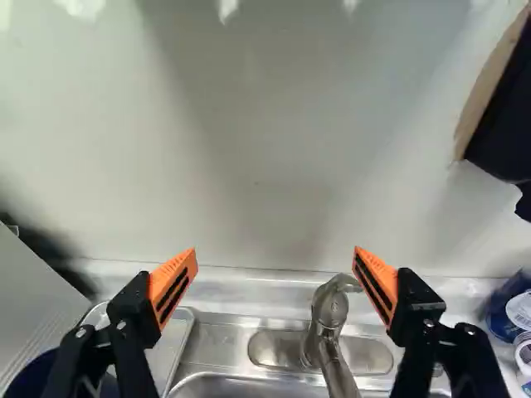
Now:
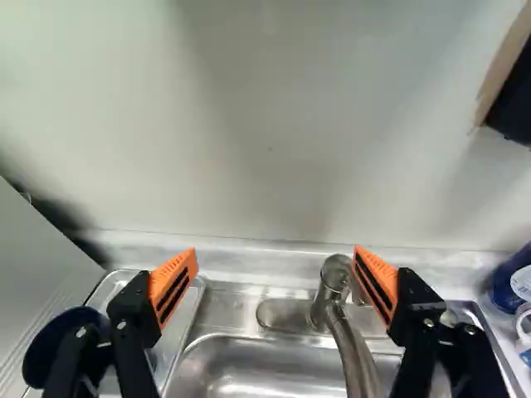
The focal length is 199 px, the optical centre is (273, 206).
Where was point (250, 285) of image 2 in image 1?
[241, 317]
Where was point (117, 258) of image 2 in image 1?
[104, 289]
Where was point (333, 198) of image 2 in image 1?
[323, 228]
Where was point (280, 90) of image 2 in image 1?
[266, 130]
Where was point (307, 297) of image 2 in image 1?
[301, 327]
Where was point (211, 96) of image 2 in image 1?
[199, 135]
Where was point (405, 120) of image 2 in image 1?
[386, 156]
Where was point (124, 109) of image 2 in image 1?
[115, 146]
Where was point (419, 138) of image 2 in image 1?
[401, 172]
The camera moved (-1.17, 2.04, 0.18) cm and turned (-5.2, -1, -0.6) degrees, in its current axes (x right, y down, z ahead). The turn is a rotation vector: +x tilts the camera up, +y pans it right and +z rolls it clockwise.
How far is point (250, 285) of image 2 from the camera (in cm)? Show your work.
Match in image 1: (241, 317)
Lens distortion: small
Corrected for the turn = (241, 317) rotated by (5.2, 1, 0.6) degrees = (245, 294)
Parallax in y = 294 − 285 = 9 px, too small to triangulate
Estimated depth ≈ 44.3 cm
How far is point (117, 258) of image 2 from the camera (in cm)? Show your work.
Match in image 1: (104, 289)
Lens distortion: small
Corrected for the turn = (104, 289) rotated by (5.2, 1, 0.6) degrees = (114, 266)
Parallax in y = 266 − 258 = 8 px, too small to triangulate
Estimated depth ≈ 46.6 cm
